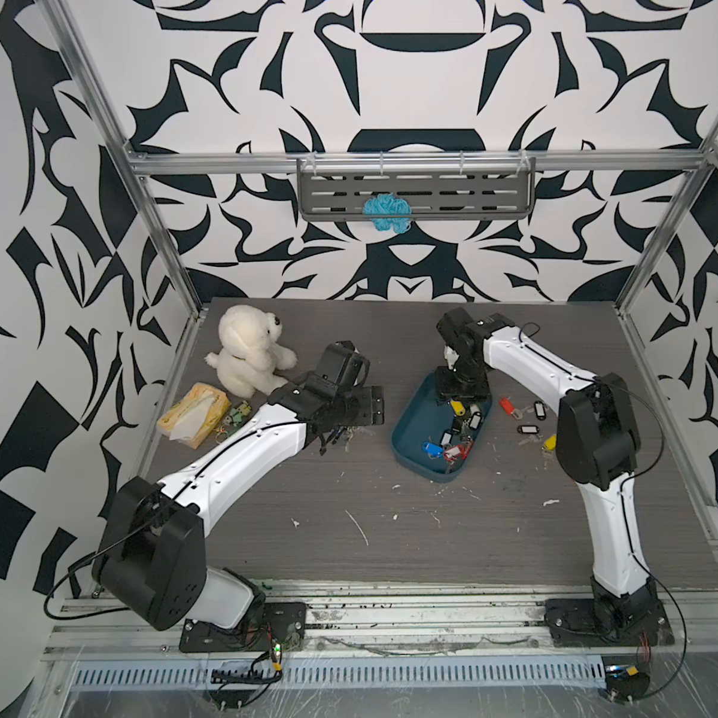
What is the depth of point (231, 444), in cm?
51.3
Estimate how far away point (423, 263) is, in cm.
116.9
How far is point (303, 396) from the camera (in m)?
0.611
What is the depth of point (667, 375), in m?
1.100
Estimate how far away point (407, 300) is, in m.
1.235
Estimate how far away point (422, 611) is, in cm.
77.1
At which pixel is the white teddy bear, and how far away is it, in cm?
(249, 359), 92.3 cm
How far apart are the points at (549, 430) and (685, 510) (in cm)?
28.9
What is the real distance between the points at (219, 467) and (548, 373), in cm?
43.5
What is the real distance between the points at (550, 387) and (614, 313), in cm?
75.7
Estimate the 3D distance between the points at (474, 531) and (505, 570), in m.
0.085
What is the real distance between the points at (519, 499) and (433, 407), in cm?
26.2
